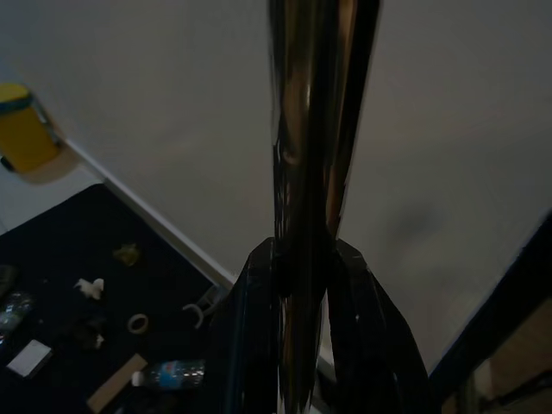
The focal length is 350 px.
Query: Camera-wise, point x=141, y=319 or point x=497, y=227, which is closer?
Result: point x=497, y=227
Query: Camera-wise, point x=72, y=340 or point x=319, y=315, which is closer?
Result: point x=319, y=315
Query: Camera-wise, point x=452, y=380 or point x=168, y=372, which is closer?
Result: point x=452, y=380
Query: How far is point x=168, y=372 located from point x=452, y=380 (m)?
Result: 0.583 m
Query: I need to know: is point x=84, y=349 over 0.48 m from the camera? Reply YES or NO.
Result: YES
